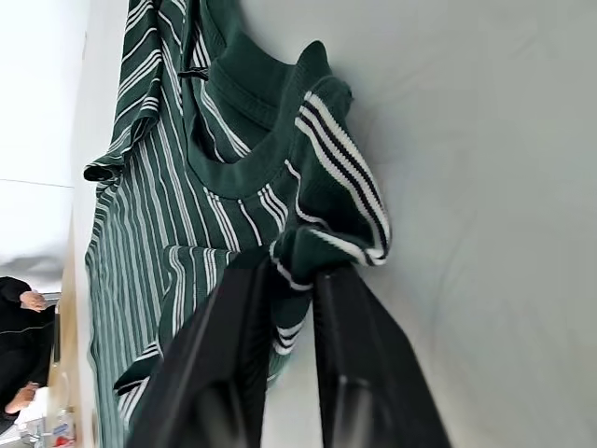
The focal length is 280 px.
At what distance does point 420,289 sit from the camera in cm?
8.0

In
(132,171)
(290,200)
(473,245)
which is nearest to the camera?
(473,245)

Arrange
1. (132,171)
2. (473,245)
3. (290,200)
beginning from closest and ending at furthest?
1. (473,245)
2. (290,200)
3. (132,171)

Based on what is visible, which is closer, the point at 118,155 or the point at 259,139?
the point at 259,139

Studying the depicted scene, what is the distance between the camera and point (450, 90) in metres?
0.078

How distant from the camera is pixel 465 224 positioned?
0.244 ft

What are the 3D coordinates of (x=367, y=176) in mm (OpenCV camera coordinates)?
(19, -18, 82)

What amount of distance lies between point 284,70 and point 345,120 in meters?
0.044

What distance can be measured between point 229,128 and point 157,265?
13.1 cm

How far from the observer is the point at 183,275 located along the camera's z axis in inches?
6.89

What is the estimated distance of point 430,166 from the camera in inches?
3.13

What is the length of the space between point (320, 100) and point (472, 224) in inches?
2.24

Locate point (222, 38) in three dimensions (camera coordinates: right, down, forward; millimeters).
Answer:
(-45, -116, 163)

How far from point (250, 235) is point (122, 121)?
0.728 ft

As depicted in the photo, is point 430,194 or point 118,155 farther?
point 118,155

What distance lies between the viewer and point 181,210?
0.187m

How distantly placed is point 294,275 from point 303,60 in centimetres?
8.0

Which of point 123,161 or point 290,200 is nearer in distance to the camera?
point 290,200

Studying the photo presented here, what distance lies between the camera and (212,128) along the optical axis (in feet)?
0.520

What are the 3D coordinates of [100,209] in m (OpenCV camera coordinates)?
(-0.249, -0.038, 0.351)

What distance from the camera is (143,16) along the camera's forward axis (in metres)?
0.228

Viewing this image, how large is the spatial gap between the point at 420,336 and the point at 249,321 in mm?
50

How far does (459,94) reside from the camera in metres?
0.076
